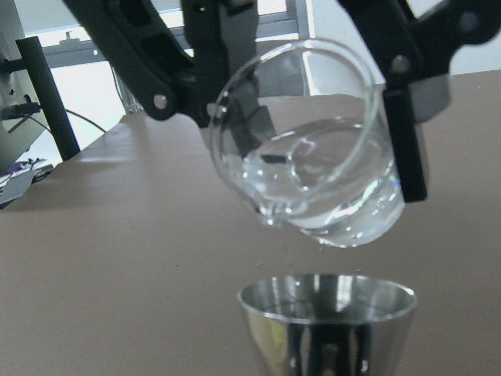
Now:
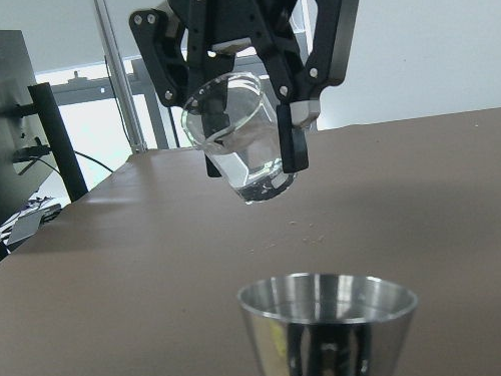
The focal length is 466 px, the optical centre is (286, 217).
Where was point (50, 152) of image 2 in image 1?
[40, 110]
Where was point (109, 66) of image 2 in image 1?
hidden
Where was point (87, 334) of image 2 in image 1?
[80, 289]
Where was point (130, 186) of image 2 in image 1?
[123, 146]
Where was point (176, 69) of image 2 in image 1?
moved
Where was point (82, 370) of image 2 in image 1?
[74, 324]
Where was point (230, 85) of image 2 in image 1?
moved
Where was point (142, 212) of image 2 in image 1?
[136, 171]
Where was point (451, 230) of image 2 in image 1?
[450, 189]
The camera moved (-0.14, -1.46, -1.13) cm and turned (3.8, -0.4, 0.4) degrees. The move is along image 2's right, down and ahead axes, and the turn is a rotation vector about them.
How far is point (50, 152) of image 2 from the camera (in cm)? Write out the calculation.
Same point in image 1: (40, 110)
Lens distortion: small
Without the rotation = (40, 110) rotated by (-3.8, 0.4, -0.4) degrees = (47, 144)
Shift in y = 144 - 152 = -8 px, too small to triangulate
Depth ≈ 101.3 cm
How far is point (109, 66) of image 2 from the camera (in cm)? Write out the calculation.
Same point in image 1: hidden, so can't triangulate
Depth ≈ 112.1 cm
